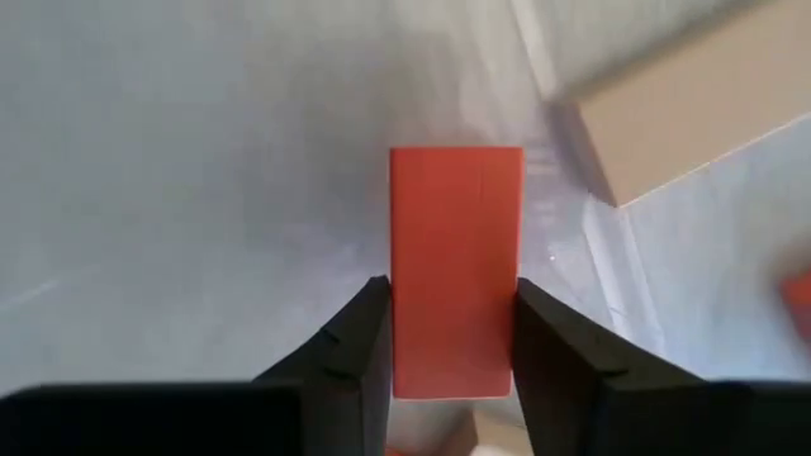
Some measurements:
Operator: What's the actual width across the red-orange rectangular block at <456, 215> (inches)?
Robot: About 1.1 in
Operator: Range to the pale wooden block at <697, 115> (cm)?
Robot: About 11.4 cm
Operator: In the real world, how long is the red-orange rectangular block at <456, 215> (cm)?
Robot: About 5.6 cm
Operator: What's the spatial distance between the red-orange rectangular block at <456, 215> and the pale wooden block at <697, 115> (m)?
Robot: About 0.081 m
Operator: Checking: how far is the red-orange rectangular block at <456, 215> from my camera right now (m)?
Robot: About 0.086 m
